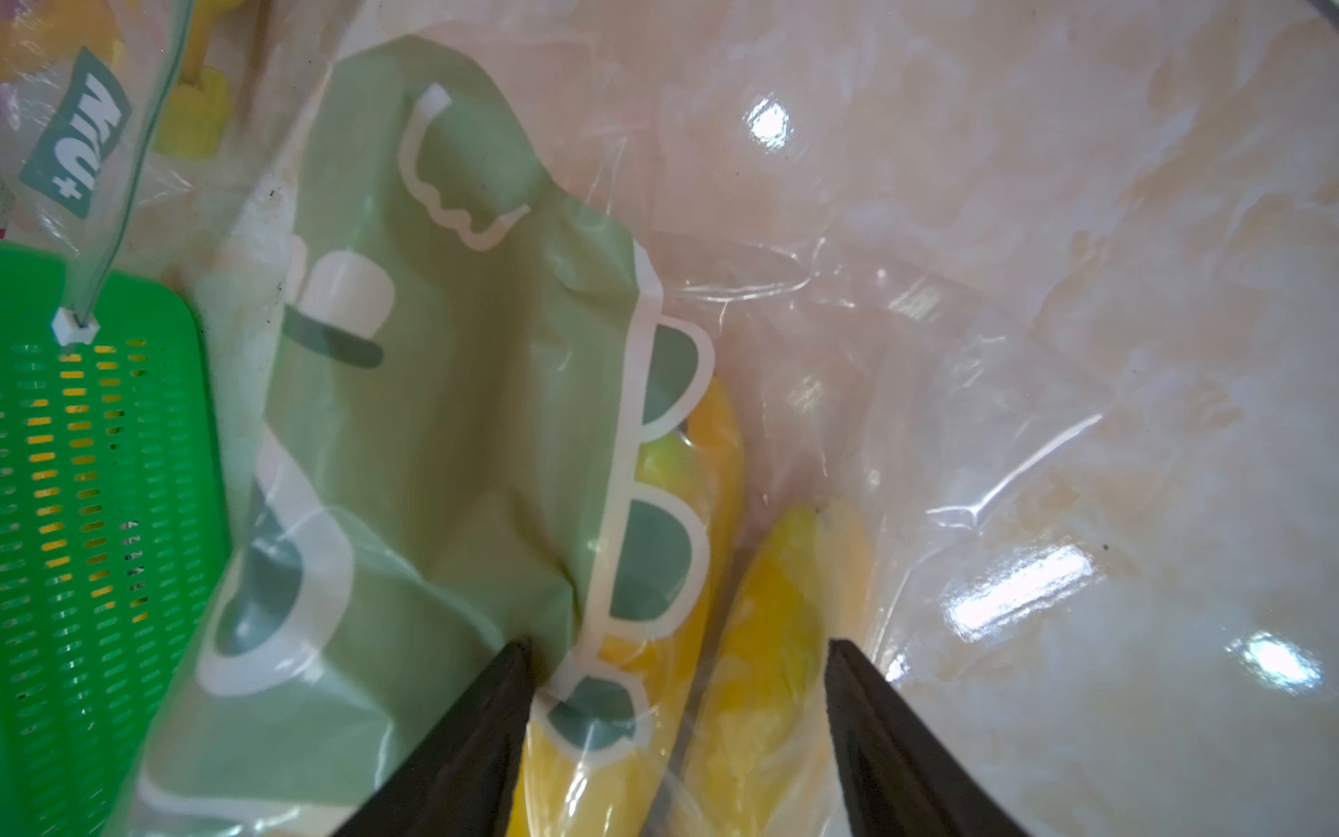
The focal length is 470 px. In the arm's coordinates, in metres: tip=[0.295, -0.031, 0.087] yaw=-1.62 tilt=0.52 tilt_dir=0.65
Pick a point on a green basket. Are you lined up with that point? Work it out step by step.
Green basket: pixel (114, 536)
Where the gripper would land: (746, 545)
Offset right in the picture ≈ -0.296 m
Offset up in the picture ≈ -0.020 m
Picture right, in the arm's axes = (cos(yaw), sin(yaw)) = (cos(-1.62), sin(-1.62)) = (-0.049, -0.999)
Picture up, in the arm's axes = (-sin(yaw), cos(yaw)) = (0.999, -0.049)
Move = offset right · picture right + offset up · picture up = -0.296 · (-0.049, -0.999) + (-0.020) · (0.999, -0.049) = (-0.005, 0.297) m
New position = tip + move = (0.295, -0.031) + (-0.005, 0.297) = (0.290, 0.266) m
Distance to move = √((-0.005)² + 0.297²) = 0.297 m
Lined up (within 0.02 m)? 0.297 ≥ 0.02, so no
